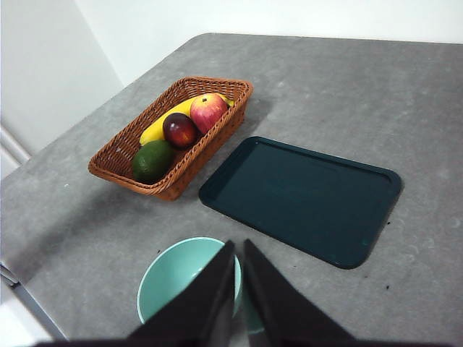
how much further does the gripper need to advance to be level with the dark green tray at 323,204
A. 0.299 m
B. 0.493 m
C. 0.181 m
A. 0.299 m
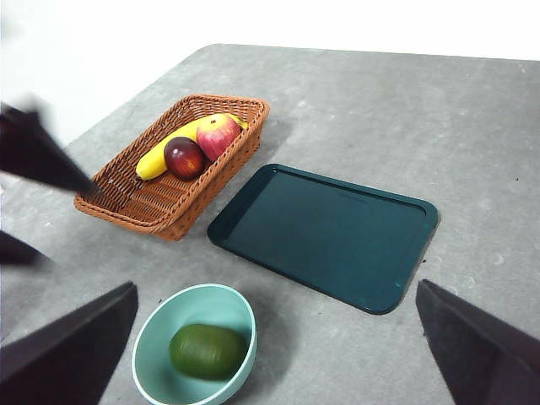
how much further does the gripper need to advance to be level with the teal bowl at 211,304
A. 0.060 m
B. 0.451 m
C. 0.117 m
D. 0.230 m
D. 0.230 m
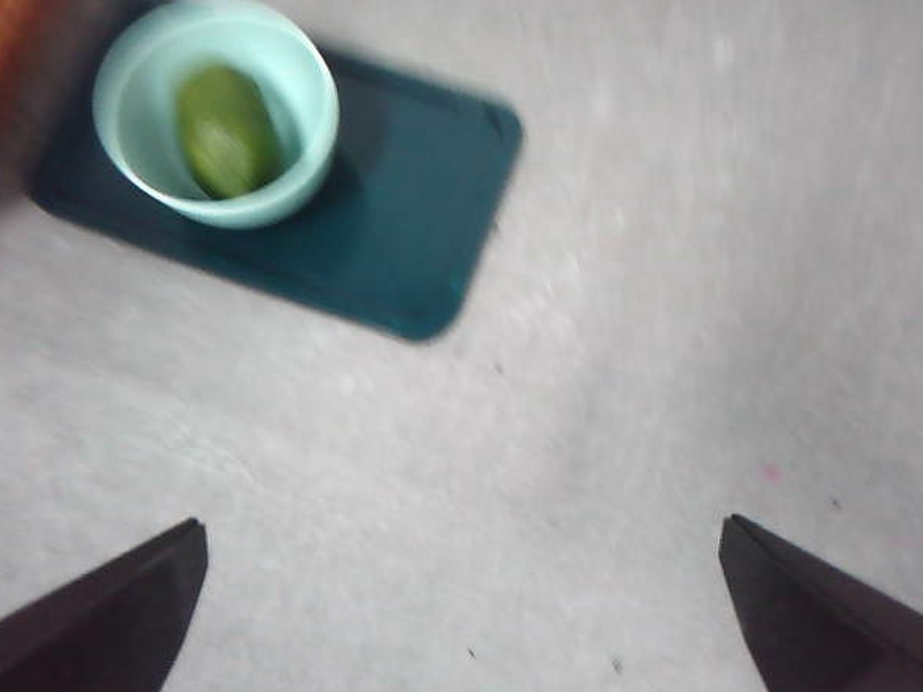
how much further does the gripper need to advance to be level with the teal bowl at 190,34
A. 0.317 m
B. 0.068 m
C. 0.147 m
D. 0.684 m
A. 0.317 m
